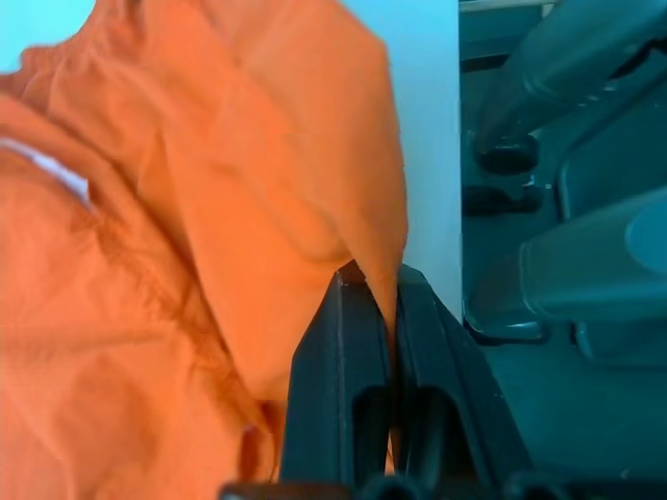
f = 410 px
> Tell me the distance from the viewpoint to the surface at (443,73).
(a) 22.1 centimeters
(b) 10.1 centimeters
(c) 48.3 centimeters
(a) 22.1 centimeters
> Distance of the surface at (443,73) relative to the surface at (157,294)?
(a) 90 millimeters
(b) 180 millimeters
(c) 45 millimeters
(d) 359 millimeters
(b) 180 millimeters
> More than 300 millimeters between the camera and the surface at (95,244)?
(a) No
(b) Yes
(a) No
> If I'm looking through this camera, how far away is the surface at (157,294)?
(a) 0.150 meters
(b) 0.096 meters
(a) 0.150 meters
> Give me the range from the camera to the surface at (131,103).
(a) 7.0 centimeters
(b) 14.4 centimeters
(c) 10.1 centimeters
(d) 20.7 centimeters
(d) 20.7 centimeters
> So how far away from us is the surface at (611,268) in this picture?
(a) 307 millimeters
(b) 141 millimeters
(a) 307 millimeters
